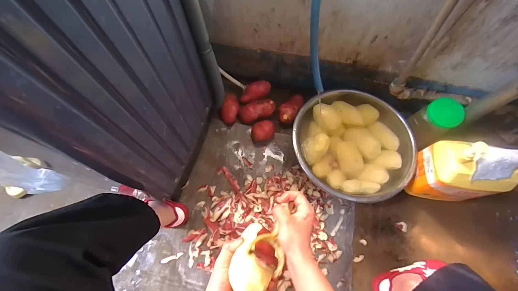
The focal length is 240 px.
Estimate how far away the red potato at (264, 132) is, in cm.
85.7
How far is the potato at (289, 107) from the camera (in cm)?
89.5
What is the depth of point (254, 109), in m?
0.863
